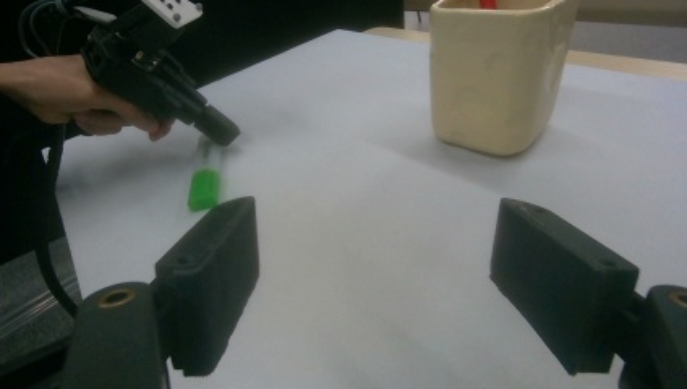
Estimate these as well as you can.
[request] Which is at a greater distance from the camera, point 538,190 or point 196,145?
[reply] point 196,145
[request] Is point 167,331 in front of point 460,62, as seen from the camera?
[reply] yes
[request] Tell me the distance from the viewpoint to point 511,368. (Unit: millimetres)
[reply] 164
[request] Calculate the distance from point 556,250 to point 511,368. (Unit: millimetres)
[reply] 115
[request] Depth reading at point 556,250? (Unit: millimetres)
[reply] 78
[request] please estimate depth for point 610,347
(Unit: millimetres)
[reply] 71
